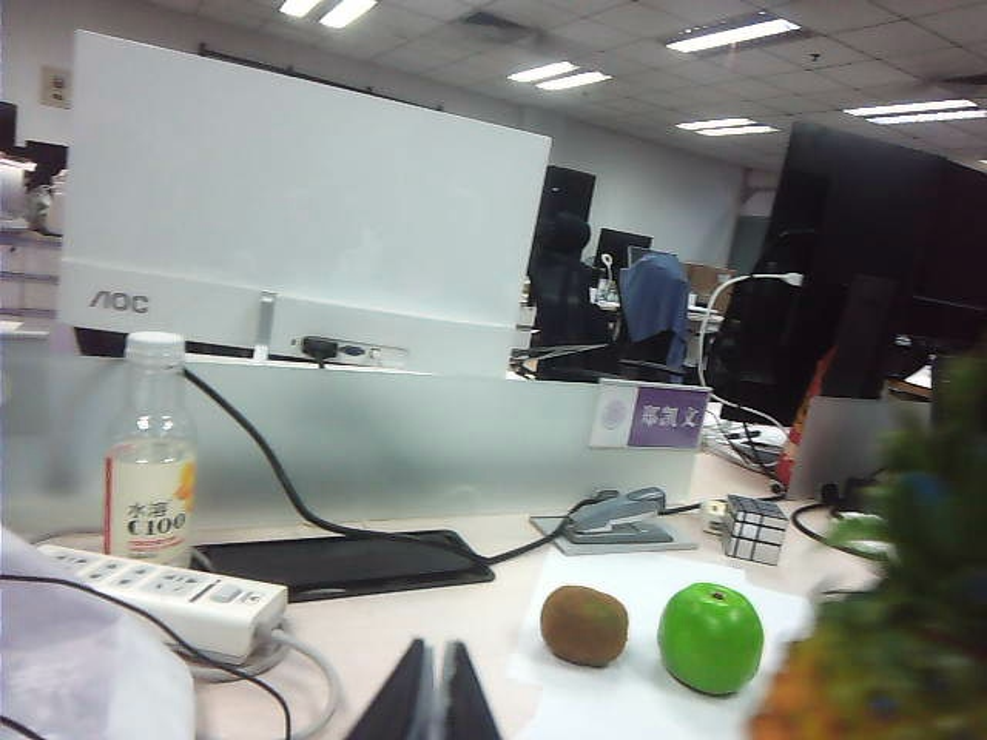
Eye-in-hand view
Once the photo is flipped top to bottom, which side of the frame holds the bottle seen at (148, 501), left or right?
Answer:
Left
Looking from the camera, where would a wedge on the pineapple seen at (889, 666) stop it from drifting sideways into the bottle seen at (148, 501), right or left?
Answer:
Left
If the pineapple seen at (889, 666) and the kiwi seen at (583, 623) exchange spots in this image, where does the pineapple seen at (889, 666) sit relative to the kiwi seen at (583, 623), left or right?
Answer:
Left
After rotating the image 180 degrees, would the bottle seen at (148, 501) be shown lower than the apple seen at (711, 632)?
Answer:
Yes
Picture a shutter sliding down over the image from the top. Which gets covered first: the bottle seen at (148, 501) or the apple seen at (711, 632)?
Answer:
The bottle
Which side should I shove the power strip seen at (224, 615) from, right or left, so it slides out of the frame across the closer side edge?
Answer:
Right
